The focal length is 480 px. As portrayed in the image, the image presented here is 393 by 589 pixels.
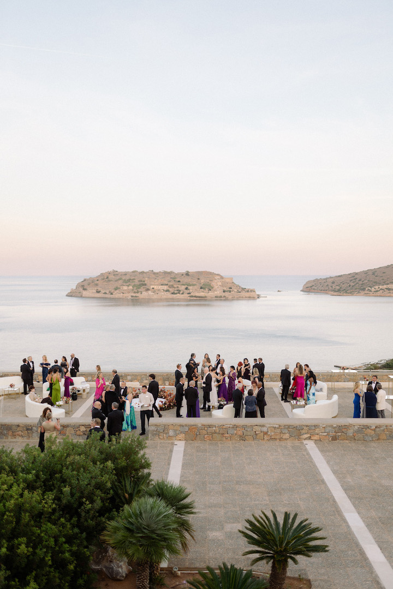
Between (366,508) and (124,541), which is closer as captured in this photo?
(124,541)

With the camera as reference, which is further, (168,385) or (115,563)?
(168,385)

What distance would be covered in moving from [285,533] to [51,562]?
2.46 metres

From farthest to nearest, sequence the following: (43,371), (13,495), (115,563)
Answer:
(43,371) > (115,563) > (13,495)

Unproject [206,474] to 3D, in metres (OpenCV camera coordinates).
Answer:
(0.18, 3.48, 9.19)

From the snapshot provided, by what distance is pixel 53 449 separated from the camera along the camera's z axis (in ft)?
20.1

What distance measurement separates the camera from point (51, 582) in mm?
4641

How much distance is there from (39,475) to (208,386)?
9.54m

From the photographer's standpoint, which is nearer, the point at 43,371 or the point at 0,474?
the point at 0,474

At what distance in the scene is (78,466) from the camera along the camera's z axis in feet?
19.2

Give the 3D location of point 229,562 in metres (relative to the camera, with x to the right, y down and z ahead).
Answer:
(0.43, 3.45, 6.12)

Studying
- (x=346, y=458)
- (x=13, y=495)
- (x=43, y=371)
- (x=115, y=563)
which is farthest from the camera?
(x=43, y=371)

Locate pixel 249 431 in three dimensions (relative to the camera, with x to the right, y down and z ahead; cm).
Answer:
(124, 322, 1119)

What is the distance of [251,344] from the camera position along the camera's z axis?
215 feet

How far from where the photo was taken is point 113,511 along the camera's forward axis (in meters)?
5.56

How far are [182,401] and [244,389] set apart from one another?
117 inches

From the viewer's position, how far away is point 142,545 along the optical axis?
4.79 metres

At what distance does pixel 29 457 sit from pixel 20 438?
19.6ft

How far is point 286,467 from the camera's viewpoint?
376 inches

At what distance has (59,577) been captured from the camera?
15.7 feet

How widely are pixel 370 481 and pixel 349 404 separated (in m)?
7.09

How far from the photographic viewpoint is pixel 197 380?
16250mm

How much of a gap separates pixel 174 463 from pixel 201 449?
108cm
